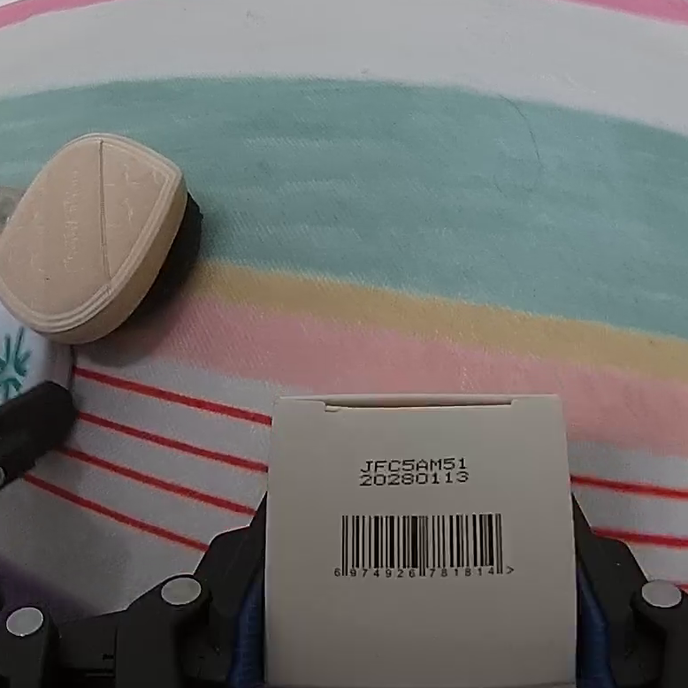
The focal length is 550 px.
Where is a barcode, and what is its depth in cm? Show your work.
Position in the image: (421, 542)
Opposite edges: (341, 545), (502, 543)
Size in pixels = √((502 − 341)² + (545 − 543)²) = 161 px
Actual size ≈ 2.6 cm
Distance from the camera = focal length × actual size ÷ size in pixels = 550 × 2.6 ÷ 161 = 8.9 cm
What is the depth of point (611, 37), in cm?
19.8
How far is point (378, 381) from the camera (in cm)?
14.3
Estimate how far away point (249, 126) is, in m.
0.181
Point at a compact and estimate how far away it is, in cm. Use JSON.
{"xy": [2, 357], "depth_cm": 13.1}
